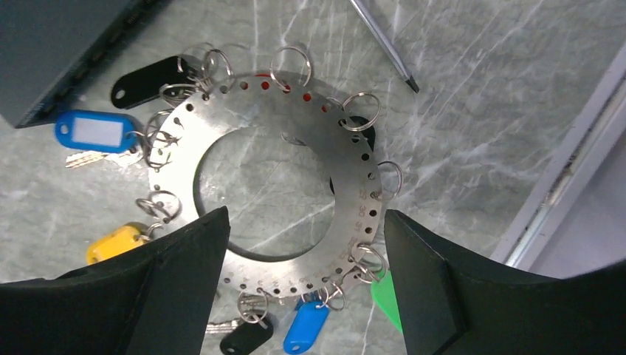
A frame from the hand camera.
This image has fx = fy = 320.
If your eyes travel up the frame, which of the blue key at pixel (88, 129) or the yellow key at pixel (122, 240) is the final one they meet? Answer: The blue key
Where should a robot be, right or left of the yellow key at pixel (122, 240), to push it away from the side edge of the picture it's nearest? Answer: Left
If the photo were a map with north at the top, would the blue key at pixel (88, 129) be north of the yellow key at pixel (122, 240)? Answer: Yes
